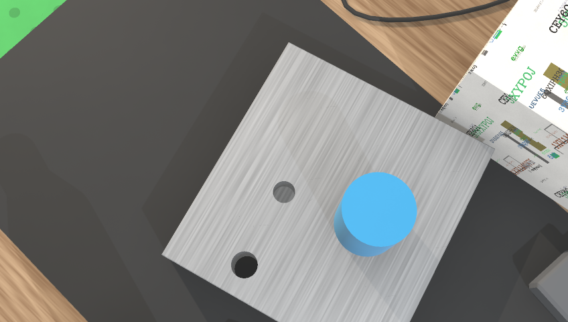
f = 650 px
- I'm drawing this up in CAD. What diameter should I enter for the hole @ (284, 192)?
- 0.014 m
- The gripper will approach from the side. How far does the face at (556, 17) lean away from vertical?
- 90°
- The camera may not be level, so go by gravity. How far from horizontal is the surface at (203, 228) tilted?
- 0°
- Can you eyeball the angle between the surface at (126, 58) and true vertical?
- 90°
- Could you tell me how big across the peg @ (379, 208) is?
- 0.041 m
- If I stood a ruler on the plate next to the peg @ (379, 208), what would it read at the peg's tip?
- 0.054 m
